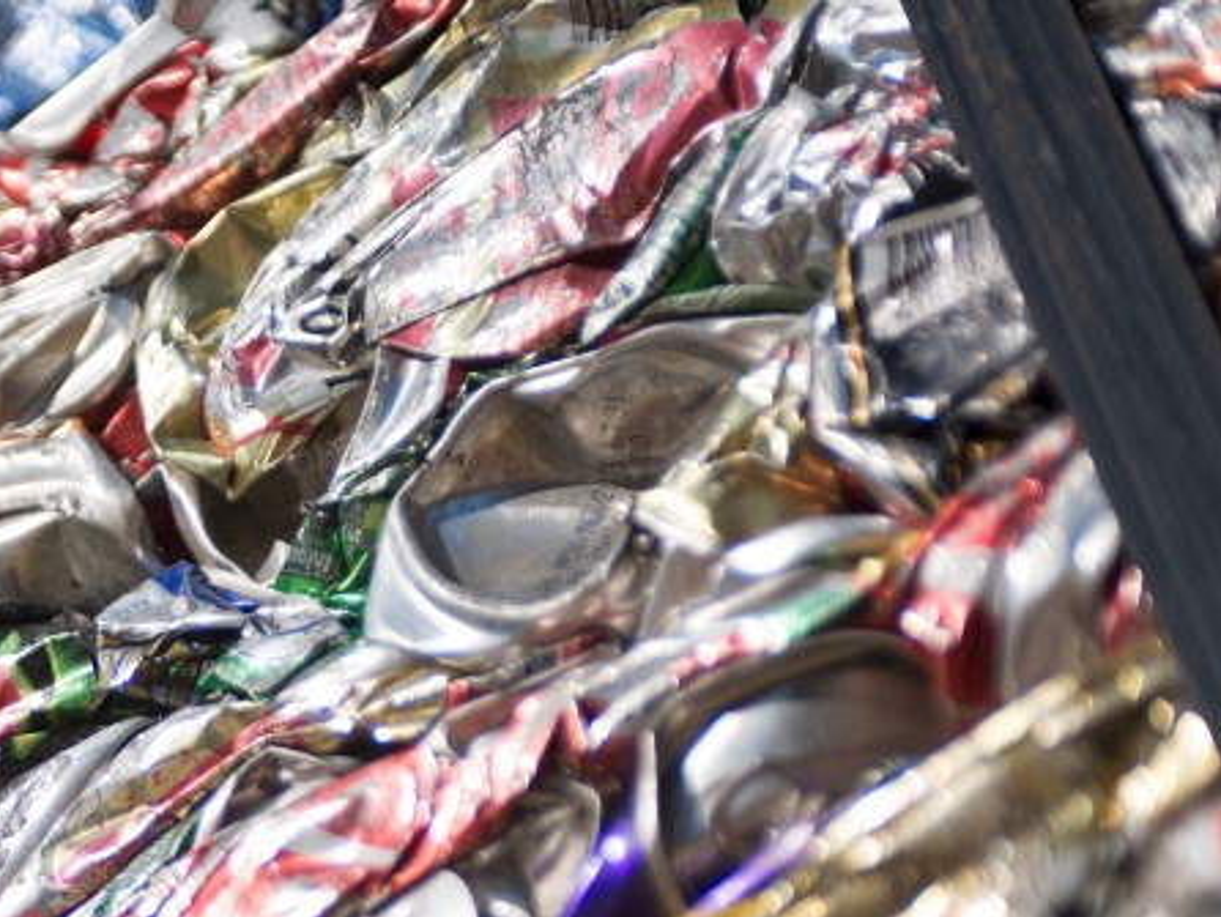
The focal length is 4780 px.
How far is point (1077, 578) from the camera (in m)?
0.46
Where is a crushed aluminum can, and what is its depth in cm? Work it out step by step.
Location: (548, 494)
Edge pixels: (381, 641), (784, 321)
Span in pixels = √((784 - 381)² + (641 - 321)²) = 515 px
Physical span ≈ 5.7 cm
Depth = focal length · physical span / span in pixels = 4780 · 5.7 / 515 = 52.9 cm
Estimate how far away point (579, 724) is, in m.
0.49
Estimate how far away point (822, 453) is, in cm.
49.8
